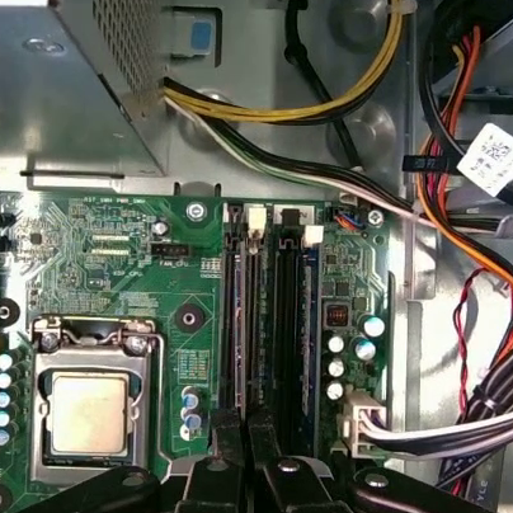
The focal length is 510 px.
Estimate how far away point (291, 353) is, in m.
0.195
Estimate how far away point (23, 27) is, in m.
0.071
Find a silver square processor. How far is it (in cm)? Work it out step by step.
Pixel: (89, 420)
Edges: (88, 372), (88, 453)
Apparent size = 453 − 372 = 81 px
Real size ≈ 3.2 cm
Distance = focal length × real size ÷ apparent size = 510 × 3.2 ÷ 81 = 20.1 cm
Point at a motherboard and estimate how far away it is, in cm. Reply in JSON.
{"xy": [13, 347], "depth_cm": 20.1}
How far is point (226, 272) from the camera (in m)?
0.198
